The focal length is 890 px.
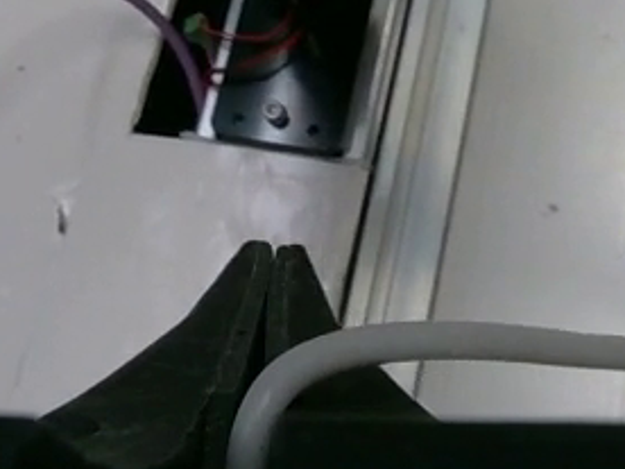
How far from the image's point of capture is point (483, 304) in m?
0.41

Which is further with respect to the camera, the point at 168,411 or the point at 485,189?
the point at 485,189

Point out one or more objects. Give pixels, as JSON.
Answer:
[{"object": "thin grey cable", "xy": [583, 347]}]

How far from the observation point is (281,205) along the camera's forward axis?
1.421ft

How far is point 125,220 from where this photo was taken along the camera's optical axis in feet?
1.48

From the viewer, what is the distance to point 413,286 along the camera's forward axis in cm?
41.7

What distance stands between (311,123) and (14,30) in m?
0.19

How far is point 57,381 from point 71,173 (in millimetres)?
107

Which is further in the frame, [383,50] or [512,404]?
[383,50]

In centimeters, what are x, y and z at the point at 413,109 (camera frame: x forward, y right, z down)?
(43.7, 5.0, -6.2)

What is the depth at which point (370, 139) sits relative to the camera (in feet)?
1.42

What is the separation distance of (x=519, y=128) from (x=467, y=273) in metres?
0.07

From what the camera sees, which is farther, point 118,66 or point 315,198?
point 118,66

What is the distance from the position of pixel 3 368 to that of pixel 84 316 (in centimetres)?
4.9

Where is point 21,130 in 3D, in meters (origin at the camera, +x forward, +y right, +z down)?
(0.480, -0.159, -0.057)

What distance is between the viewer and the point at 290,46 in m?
0.45

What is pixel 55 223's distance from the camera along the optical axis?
0.46 meters

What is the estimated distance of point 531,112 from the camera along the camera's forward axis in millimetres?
423
